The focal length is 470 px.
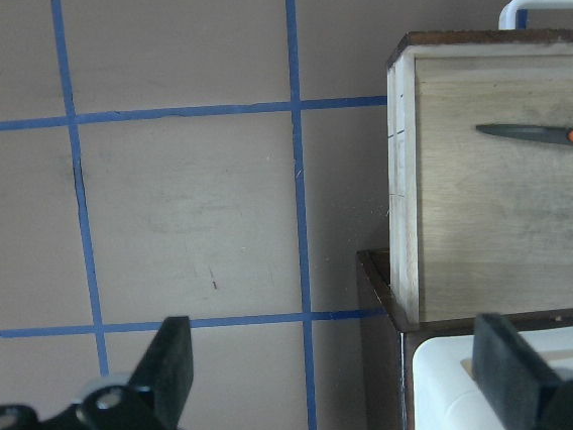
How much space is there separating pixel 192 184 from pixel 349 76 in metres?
0.20

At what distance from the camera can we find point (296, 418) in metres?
0.56

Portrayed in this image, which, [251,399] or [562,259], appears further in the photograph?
[251,399]

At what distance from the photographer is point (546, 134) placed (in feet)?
1.26

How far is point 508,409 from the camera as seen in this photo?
4.62 inches

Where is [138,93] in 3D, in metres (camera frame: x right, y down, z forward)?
(-0.156, -0.128, 0.498)

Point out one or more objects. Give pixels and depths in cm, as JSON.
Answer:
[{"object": "dark brown cabinet", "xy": [375, 298], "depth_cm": 40.0}]

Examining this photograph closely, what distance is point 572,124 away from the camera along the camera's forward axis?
1.268 feet

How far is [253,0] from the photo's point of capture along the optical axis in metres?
0.48

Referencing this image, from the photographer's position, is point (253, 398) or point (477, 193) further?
point (253, 398)

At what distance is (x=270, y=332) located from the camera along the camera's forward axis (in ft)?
1.78

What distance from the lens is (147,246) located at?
0.53 m

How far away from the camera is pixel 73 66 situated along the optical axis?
0.49m

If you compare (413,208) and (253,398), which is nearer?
(413,208)

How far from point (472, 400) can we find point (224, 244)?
33.0cm

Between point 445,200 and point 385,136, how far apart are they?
134 millimetres

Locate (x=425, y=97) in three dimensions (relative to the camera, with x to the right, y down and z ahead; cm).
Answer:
(11.5, -9.8, 38.7)

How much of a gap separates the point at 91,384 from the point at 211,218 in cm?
24.4
